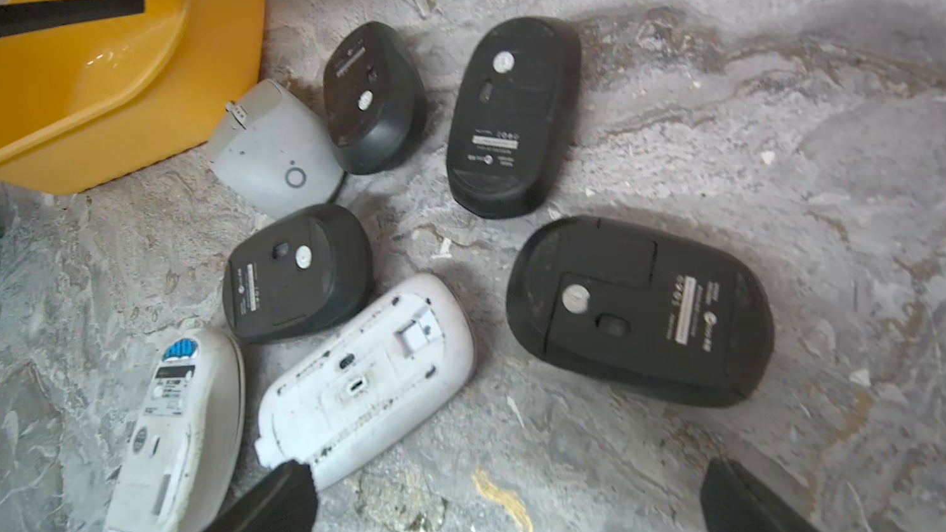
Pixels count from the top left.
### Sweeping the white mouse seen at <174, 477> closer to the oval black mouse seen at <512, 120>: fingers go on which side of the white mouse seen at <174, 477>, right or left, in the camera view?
left

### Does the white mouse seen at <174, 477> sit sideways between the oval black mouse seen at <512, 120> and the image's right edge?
no

